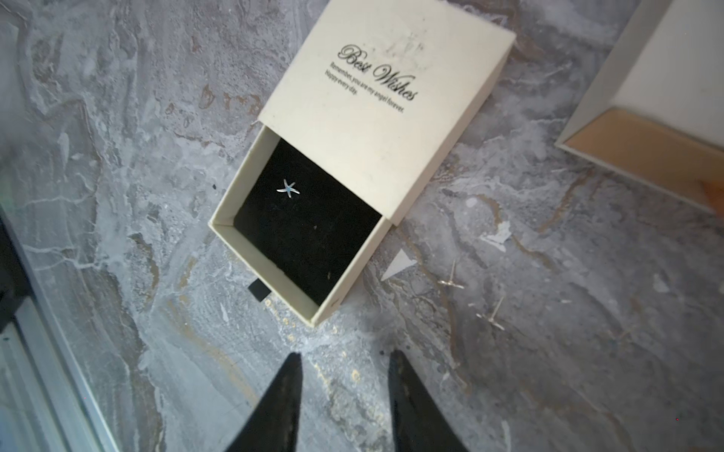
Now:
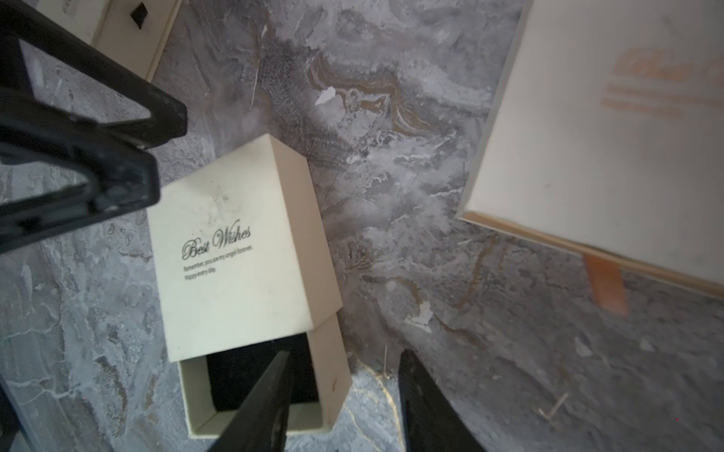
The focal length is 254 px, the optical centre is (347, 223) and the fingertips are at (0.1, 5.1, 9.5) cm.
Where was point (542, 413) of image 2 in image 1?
[606, 339]
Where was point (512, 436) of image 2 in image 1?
[570, 357]
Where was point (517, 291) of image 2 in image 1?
[604, 223]
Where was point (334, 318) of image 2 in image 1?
[402, 225]
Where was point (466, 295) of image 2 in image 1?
[549, 220]
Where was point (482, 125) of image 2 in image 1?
[601, 60]
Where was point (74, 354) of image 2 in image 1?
[106, 227]
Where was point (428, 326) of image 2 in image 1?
[503, 245]
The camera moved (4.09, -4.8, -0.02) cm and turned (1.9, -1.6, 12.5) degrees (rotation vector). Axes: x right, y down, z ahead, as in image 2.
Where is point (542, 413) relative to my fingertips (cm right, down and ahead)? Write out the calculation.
Match in image 1: (606, 339)
Lens distortion: small
With the camera's turn undone = (606, 339) rotated by (-1.9, 1.6, -12.5) degrees = (645, 290)
Parallax in y = 290 - 413 = -123 px
Pixels from centre = 290 - 223 = 67 px
Depth = (focal length * move down - pixels from centre * move ahead) / parallax = (254 * (-4.8) - 67 * (-0.02)) / (-123) = (-1219.2 - (-1.34)) / (-123) = -1217.86 / (-123) = 9.9 cm
Right of the camera ≈ 7.7 cm
Down from the camera ≈ 7.0 cm
Offset = (right, down, depth) - fingertips = (7.7, 7.0, 9.9) - (0.1, 5.1, 9.5) = (7.6, 1.9, 0.4) cm
If I closed now, would that point be between the fingertips? no
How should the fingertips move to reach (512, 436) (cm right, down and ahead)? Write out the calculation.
Match in image 1: (570, 357)
Lens distortion: small
With the camera's turn undone = (570, 357) rotated by (-1.9, 1.6, -12.5) degrees = (612, 317)
Parallax in y = 317 - 436 = -119 px
Pixels from centre = 317 - 223 = 94 px
Depth = (focal length * move down - pixels from centre * move ahead) / parallax = (254 * (-4.8) - 94 * (-0.02)) / (-119) = (-1219.2 - (-1.88)) / (-119) = -1217.32 / (-119) = 10.2 cm
Right of the camera ≈ 6.7 cm
Down from the camera ≈ 8.0 cm
Offset = (right, down, depth) - fingertips = (6.7, 8.0, 10.2) - (0.1, 5.1, 9.5) = (6.6, 2.9, 0.7) cm
If I closed now, would that point be between the fingertips? no
